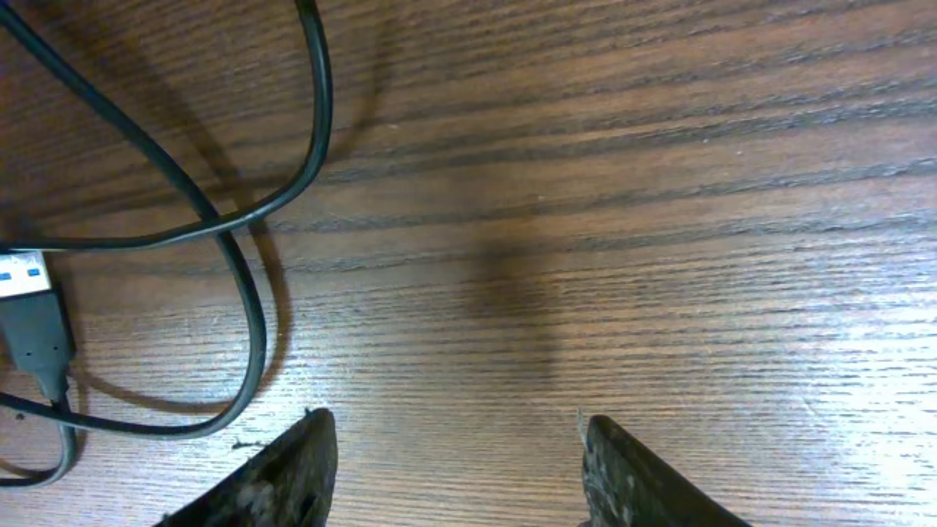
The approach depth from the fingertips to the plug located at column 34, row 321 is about 5.2cm.
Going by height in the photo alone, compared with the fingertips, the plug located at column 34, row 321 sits higher.
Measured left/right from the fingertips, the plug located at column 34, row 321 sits 13.3cm left.
